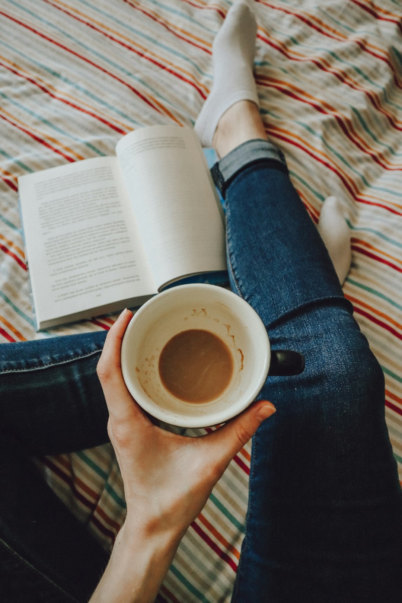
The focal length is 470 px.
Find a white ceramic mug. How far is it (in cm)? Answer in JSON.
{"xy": [206, 318], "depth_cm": 41.7}
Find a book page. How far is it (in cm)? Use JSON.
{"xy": [81, 238], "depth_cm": 55.6}
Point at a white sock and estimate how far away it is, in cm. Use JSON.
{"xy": [335, 236], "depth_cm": 57.1}
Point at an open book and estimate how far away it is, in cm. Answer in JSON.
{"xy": [119, 225], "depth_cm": 56.2}
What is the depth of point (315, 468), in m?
0.43
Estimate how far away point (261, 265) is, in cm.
50.0
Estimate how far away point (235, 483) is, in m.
0.49
